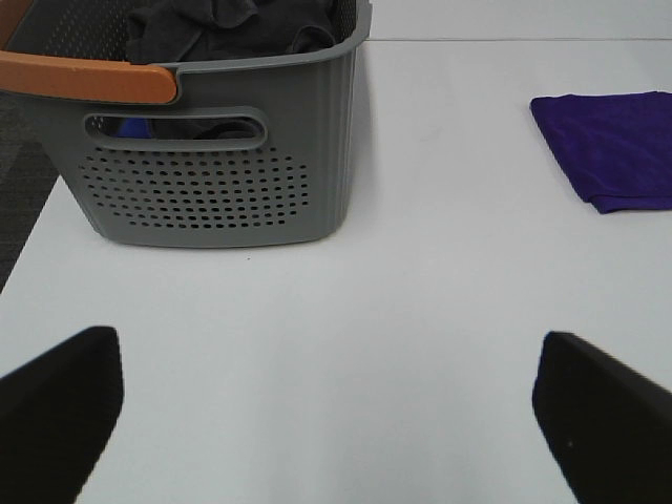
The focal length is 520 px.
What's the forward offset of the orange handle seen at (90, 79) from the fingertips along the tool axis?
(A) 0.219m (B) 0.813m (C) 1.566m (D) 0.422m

A

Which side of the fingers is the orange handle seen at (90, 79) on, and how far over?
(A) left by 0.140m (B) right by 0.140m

A

